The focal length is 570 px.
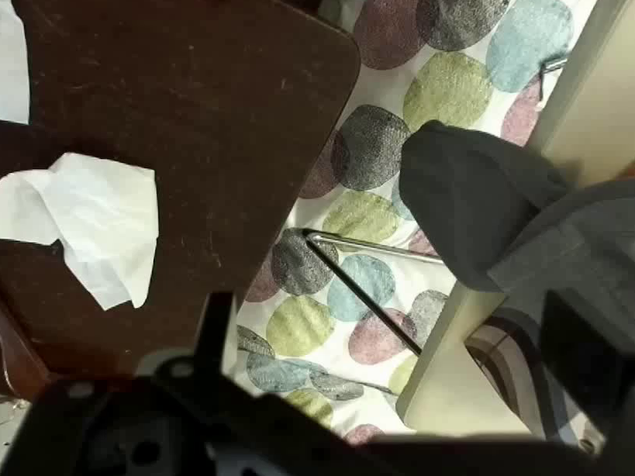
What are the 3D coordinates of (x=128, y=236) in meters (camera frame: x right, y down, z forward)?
(-0.169, -0.002, 0.499)

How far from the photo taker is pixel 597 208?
0.405 metres

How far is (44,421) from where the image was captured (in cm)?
9.6

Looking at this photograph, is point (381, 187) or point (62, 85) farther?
point (381, 187)

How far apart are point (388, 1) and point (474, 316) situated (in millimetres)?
502

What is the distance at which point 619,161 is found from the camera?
1.542 ft

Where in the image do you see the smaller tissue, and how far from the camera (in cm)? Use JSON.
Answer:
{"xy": [111, 221], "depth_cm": 48.3}

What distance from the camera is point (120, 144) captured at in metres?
0.479

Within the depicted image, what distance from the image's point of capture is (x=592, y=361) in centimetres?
13.8

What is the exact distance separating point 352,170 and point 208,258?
438mm

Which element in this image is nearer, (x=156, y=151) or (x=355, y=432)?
(x=156, y=151)

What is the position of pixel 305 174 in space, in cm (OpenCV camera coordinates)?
(-1.1, -5.8, 51.6)

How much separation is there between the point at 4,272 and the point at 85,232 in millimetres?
110

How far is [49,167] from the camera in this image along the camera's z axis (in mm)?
479

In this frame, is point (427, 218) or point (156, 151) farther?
point (427, 218)

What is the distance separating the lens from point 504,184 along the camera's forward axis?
18.96 inches

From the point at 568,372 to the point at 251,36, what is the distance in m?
0.382

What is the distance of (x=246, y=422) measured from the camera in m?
0.091
